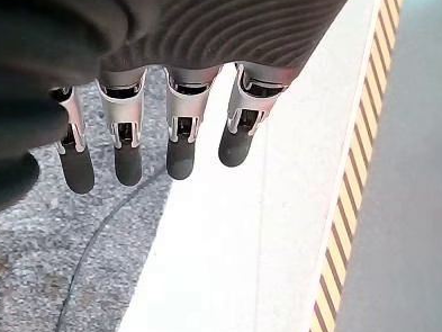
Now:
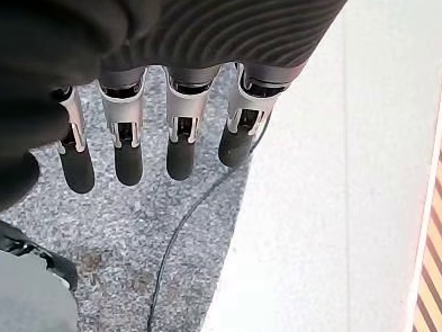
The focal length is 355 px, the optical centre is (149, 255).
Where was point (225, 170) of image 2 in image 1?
[153, 173]
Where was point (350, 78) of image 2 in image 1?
hidden
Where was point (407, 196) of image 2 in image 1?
[313, 210]
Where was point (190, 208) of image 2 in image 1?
[113, 210]
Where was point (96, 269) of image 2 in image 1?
[1, 271]
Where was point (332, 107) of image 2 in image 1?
hidden
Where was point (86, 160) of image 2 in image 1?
on the gripper
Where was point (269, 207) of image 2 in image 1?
[190, 213]
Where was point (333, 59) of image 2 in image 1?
hidden
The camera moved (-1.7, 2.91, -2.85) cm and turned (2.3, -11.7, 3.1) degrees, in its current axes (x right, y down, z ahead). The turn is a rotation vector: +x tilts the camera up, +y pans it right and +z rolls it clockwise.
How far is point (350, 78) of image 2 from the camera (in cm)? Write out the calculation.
Same point in image 1: hidden, so can't triangulate
Depth ≈ 74.2 cm
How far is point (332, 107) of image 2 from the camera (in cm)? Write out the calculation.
Same point in image 1: hidden, so can't triangulate
Depth ≈ 72.6 cm
